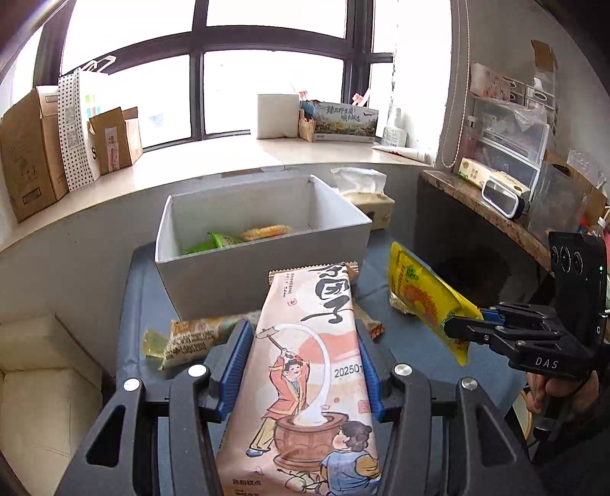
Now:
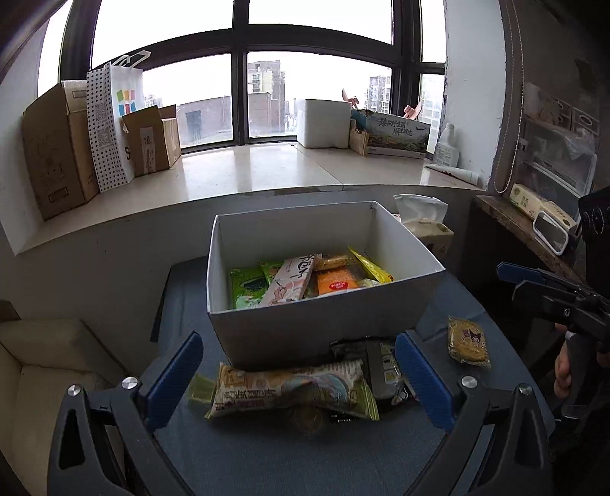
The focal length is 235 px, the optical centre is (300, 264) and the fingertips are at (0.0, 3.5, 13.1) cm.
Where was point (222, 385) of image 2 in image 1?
[172, 335]
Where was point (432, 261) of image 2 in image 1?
[360, 216]
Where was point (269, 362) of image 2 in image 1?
[213, 312]
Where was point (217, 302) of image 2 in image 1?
[166, 257]
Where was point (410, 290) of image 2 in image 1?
[338, 241]
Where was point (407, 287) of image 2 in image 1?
[335, 238]
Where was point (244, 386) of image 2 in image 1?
[188, 331]
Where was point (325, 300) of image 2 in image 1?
[257, 246]
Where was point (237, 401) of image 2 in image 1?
[183, 346]
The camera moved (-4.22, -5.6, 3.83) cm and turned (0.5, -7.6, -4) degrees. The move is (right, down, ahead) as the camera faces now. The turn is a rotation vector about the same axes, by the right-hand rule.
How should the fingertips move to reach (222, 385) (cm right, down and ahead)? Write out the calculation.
Match in image 1: (172, 335)
Lens distortion: too large to triangulate
Depth by eye ≈ 22.7 cm
Right of the camera ≈ -8.7 cm
Down from the camera ≈ 13.4 cm
Offset = (right, down, depth) - fingertips = (-8.7, 13.4, 22.7) - (0.0, 3.5, 13.1) = (-8.7, 9.9, 9.6) cm
Would closing now pinch that exact spot? no
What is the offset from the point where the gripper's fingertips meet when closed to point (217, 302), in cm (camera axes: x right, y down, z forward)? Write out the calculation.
Match in image 1: (166, 257)
Lens distortion: too large to triangulate
Depth by eye ≈ 25.3 cm
Right of the camera ≈ -9.5 cm
Down from the camera ≈ 4.3 cm
Offset = (right, down, depth) - fingertips = (-9.5, 4.3, 25.3) - (0.0, 3.5, 13.1) = (-9.5, 0.8, 12.2) cm
Would closing now pinch that exact spot? no
